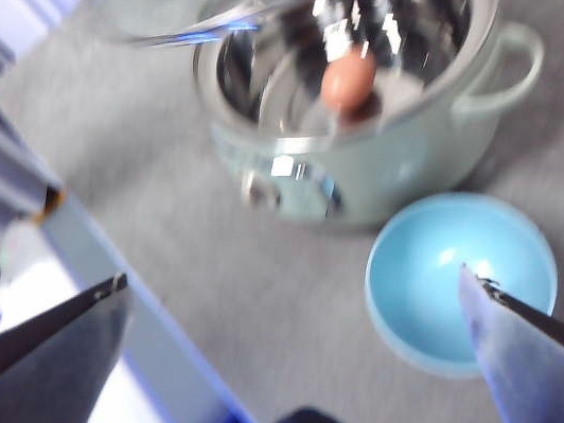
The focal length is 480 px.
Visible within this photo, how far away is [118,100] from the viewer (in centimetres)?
63.5

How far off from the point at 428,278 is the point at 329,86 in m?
0.178

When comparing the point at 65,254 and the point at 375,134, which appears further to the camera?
the point at 65,254

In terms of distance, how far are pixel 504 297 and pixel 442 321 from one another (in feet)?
0.815

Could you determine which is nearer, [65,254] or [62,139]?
[65,254]

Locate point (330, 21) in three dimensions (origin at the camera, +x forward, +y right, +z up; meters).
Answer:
(0.432, 0.044, 0.174)

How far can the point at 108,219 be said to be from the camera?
53.6cm

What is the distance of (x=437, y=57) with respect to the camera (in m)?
0.392

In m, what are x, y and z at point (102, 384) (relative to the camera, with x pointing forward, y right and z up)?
(0.118, -0.043, -0.041)

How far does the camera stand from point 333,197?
345mm

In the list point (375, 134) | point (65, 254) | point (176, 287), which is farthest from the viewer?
point (65, 254)

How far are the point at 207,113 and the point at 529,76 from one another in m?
0.220

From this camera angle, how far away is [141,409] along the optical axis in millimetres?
423

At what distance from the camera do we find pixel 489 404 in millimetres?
325

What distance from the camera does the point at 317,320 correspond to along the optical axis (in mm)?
396

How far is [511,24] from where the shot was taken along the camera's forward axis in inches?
18.46

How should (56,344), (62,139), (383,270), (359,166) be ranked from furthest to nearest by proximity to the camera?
1. (62,139)
2. (383,270)
3. (359,166)
4. (56,344)

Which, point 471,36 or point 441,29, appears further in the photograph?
point 441,29

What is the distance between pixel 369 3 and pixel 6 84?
0.604m

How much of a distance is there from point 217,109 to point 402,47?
0.186m

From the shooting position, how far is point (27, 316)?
0.516 meters

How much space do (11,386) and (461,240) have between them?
0.331m

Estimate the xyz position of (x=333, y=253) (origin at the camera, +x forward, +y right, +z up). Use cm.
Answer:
(41.9, 4.5, -3.7)
